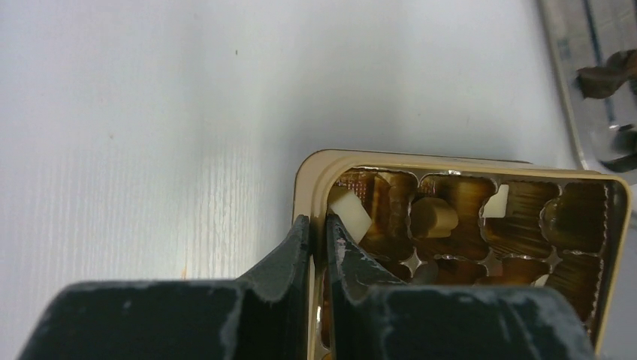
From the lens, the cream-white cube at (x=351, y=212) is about 16.1 centimeters away.
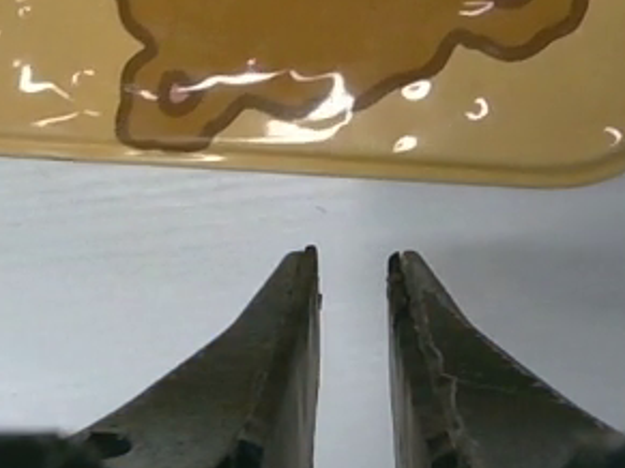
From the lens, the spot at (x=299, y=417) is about 10.2 centimeters away.
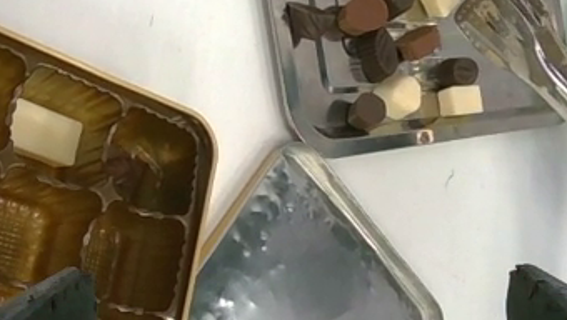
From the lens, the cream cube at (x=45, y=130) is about 30.7 centimeters away.
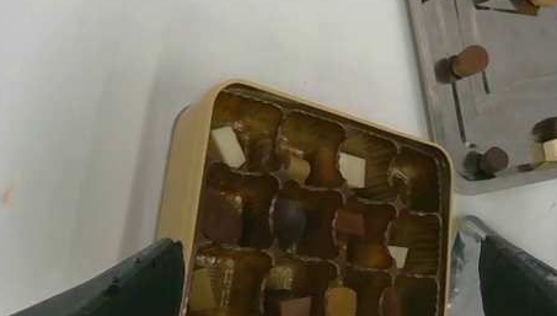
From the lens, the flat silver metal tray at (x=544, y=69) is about 52.7 centimeters away.
